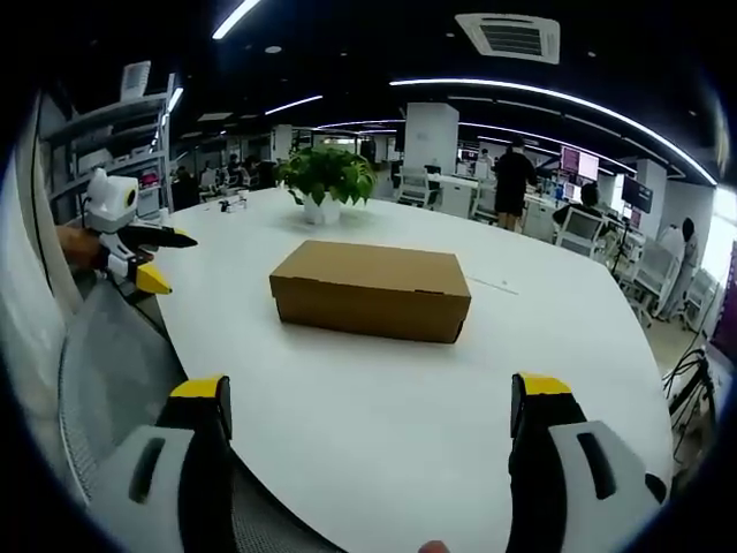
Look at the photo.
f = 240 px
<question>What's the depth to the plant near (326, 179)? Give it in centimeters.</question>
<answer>77.5cm</answer>
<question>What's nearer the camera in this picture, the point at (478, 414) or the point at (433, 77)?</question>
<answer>the point at (478, 414)</answer>
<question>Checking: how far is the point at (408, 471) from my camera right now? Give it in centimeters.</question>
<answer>18.0cm</answer>
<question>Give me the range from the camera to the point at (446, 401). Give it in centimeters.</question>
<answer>26.1cm</answer>
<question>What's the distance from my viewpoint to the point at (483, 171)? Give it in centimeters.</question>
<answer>479.3cm</answer>
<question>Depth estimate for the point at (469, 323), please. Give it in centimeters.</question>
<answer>40.4cm</answer>
